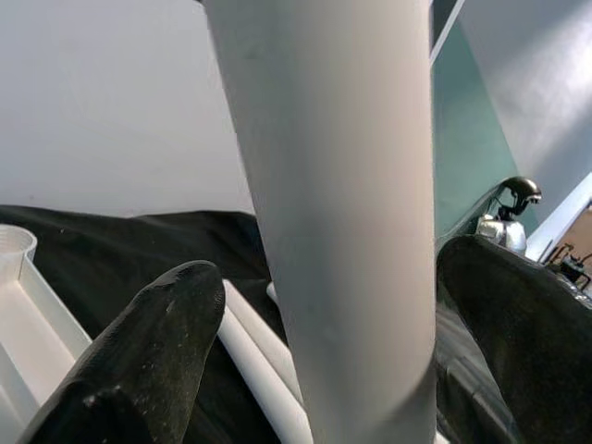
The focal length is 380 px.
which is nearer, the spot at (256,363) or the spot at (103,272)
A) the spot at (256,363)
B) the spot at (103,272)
A) the spot at (256,363)
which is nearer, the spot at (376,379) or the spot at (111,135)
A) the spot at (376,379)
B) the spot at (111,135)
A) the spot at (376,379)
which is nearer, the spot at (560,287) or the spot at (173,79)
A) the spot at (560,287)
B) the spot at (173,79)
A) the spot at (560,287)
